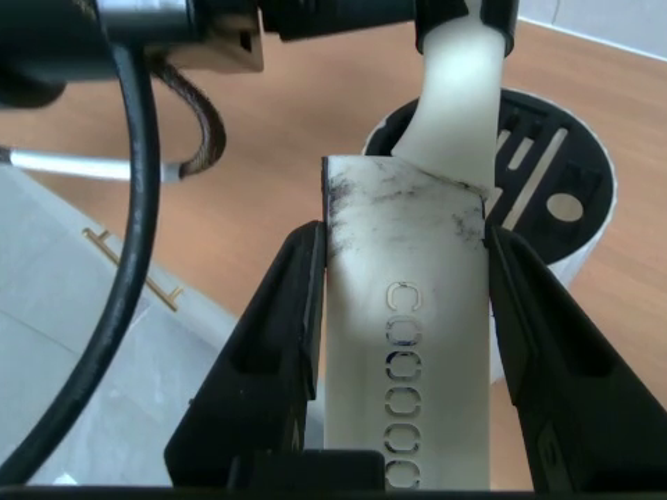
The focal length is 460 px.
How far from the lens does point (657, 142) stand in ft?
1.696

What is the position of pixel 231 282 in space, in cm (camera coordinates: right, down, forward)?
(-10.8, 3.5, 49.5)

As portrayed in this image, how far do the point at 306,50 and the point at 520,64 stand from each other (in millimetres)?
335

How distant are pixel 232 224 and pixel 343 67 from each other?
0.322m

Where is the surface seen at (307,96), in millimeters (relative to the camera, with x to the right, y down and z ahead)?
(-36, -225, 664)

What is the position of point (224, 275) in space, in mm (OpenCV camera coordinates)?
(-117, 28, 502)

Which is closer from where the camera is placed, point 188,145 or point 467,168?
point 467,168

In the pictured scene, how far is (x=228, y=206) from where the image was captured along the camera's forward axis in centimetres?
56.1

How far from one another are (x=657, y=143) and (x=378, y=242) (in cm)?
54.7

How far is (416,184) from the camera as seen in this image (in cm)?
14.9

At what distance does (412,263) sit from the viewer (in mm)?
142

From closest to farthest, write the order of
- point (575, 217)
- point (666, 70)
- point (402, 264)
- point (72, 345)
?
1. point (402, 264)
2. point (575, 217)
3. point (666, 70)
4. point (72, 345)

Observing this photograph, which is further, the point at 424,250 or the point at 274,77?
the point at 274,77

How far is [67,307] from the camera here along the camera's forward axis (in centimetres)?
133.4

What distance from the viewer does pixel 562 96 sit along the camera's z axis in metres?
0.584

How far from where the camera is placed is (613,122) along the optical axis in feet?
1.786

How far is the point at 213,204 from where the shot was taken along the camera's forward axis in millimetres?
567

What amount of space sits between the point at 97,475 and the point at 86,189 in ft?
3.100

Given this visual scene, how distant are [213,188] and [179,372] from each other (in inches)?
35.66

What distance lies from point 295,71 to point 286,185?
24.2 cm

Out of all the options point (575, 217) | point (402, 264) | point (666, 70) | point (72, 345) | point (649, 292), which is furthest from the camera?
point (72, 345)

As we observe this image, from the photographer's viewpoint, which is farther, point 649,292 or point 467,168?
point 649,292

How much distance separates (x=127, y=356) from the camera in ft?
4.517
